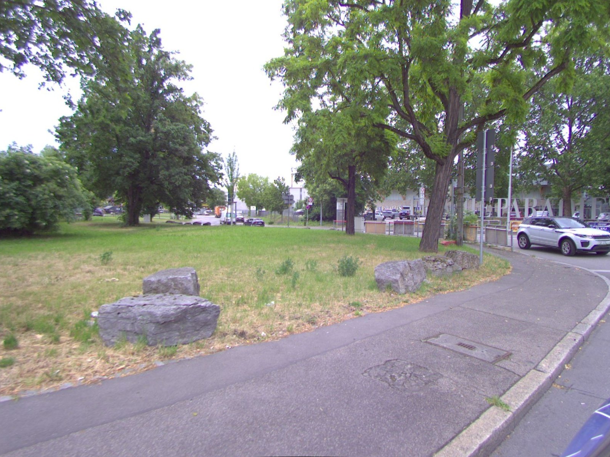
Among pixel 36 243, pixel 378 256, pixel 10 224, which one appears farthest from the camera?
pixel 10 224

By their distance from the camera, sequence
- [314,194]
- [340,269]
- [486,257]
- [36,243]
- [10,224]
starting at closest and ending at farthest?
[340,269], [486,257], [36,243], [10,224], [314,194]

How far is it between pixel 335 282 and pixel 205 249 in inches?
250

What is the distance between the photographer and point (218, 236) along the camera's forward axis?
18.2 meters

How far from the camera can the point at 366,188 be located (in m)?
57.8

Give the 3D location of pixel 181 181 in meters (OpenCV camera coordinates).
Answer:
(-9.17, -3.38, 28.02)

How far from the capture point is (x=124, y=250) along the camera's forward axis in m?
11.7

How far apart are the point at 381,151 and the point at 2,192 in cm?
1753

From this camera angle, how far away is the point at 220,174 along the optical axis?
39135 millimetres

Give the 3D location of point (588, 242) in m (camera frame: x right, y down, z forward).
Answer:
(11.75, 0.57, 15.73)

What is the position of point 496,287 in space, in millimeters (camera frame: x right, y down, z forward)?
(3994, 1181, 7905)

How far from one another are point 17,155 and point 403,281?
18242 mm

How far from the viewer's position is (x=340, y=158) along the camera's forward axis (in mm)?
19272

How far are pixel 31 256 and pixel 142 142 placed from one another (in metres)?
18.5

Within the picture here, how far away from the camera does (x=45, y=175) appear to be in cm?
1722

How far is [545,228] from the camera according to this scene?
17779 millimetres

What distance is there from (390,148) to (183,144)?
18658 millimetres

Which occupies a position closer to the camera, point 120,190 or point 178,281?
point 178,281

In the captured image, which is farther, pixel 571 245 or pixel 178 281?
pixel 571 245

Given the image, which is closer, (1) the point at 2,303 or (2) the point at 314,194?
(1) the point at 2,303

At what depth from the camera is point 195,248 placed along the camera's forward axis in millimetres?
12405

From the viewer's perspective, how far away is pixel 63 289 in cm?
627

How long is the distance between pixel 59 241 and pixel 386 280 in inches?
552
